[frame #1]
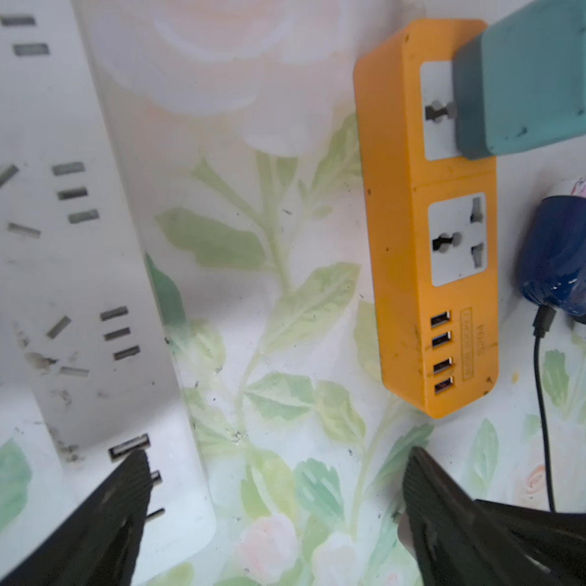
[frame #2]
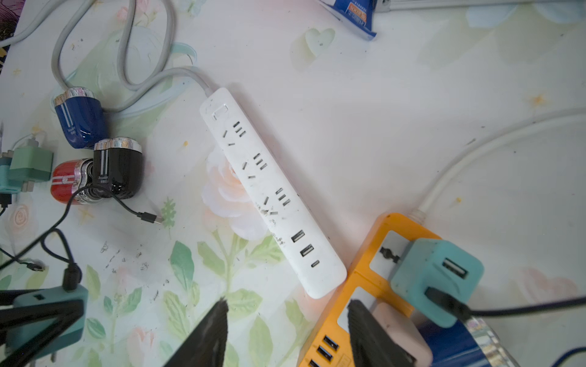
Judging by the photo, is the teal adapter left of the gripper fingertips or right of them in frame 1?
right
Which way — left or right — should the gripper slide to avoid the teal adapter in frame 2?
left
